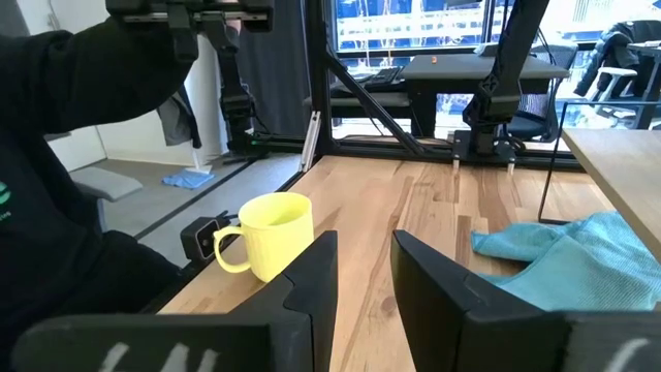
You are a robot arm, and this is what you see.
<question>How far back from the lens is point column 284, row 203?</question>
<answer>Point column 284, row 203 appears at a camera distance of 43.0 centimeters.</answer>
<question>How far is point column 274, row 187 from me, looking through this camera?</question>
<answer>Looking through the camera, point column 274, row 187 is about 260.0 centimeters away.</answer>
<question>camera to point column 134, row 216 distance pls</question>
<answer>Point column 134, row 216 is at a depth of 228.9 centimeters.</answer>
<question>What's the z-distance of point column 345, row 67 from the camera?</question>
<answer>Seen from the camera, point column 345, row 67 lies at a depth of 73.8 centimeters.</answer>
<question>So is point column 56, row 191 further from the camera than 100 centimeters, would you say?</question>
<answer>No.</answer>
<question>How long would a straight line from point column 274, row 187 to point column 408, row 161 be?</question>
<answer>The distance separating point column 274, row 187 and point column 408, row 161 is roughly 195.3 centimeters.</answer>
